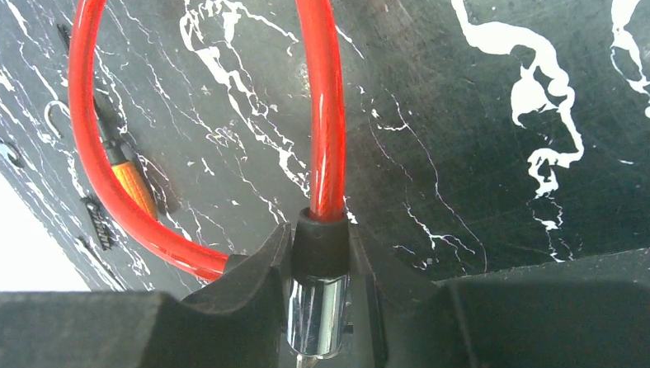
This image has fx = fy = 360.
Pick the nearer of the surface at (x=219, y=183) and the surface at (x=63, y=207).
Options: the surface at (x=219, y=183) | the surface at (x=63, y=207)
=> the surface at (x=219, y=183)
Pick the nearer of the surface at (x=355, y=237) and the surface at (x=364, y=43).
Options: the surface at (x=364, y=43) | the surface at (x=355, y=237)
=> the surface at (x=355, y=237)
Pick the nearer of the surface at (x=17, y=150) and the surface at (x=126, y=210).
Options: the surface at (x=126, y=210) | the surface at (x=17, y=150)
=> the surface at (x=126, y=210)
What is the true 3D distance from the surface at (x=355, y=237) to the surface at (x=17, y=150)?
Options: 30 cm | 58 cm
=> 58 cm
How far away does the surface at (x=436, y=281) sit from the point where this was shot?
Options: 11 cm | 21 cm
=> 21 cm
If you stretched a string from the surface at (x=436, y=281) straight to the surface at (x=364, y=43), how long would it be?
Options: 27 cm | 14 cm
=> 14 cm
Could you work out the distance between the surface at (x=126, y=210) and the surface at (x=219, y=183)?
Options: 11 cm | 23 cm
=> 11 cm
